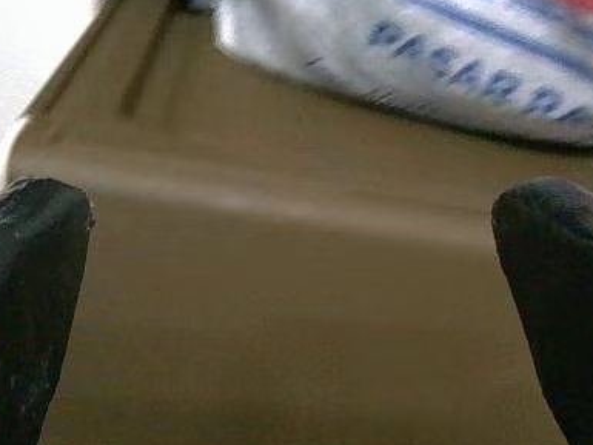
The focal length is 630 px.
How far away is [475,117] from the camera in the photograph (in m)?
0.296

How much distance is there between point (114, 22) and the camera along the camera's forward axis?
0.265 m

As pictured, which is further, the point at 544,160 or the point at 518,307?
the point at 544,160

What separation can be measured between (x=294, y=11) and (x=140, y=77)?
9.5 centimetres

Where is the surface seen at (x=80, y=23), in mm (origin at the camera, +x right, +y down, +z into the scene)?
(-109, -100, 300)

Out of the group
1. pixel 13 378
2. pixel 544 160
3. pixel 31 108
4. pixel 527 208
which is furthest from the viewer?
pixel 544 160

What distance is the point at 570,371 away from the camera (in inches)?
3.38

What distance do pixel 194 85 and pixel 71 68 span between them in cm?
6.1

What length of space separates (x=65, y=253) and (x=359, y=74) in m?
0.232

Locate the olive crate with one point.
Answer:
[338,307]

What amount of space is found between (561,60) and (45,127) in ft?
0.689

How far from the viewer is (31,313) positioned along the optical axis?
75 mm

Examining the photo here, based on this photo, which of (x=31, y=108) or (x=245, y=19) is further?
(x=245, y=19)

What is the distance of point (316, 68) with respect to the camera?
1.005 ft

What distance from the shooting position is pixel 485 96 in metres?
0.284

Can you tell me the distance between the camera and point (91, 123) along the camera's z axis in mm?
196

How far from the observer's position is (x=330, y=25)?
28.9 cm

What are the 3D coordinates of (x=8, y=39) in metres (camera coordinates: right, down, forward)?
(-0.147, -0.093, 0.301)
